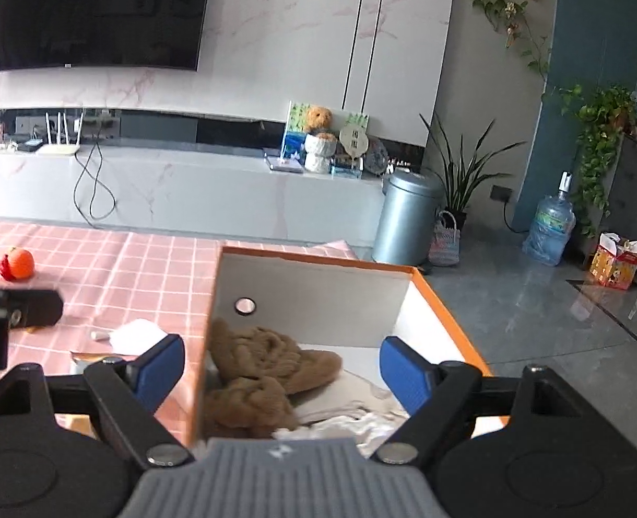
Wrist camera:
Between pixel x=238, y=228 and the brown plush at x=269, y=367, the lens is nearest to the brown plush at x=269, y=367.
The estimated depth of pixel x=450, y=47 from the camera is 6 feet.
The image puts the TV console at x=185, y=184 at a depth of 5 feet.
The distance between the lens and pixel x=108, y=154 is 5 feet.
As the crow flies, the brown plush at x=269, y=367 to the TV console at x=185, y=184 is 4 feet.
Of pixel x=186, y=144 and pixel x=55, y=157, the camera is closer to pixel x=55, y=157.
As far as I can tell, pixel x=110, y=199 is 5 feet from the camera.
